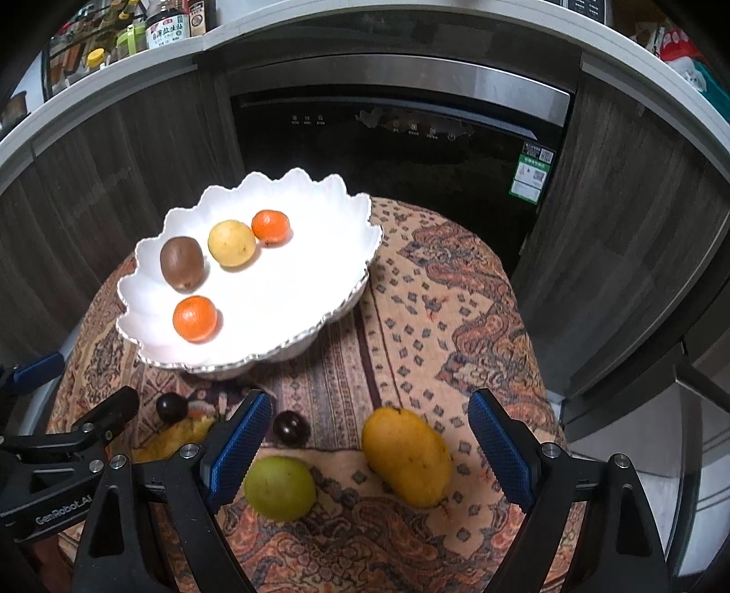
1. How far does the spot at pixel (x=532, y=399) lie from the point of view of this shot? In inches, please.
8.2
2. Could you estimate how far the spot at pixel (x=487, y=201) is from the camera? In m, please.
0.371
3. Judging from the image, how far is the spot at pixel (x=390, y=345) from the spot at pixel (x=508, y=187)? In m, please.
0.288
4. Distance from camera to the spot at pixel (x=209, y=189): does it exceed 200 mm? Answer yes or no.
Yes.
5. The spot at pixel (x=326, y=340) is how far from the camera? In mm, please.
254
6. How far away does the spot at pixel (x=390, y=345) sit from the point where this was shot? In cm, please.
24.8
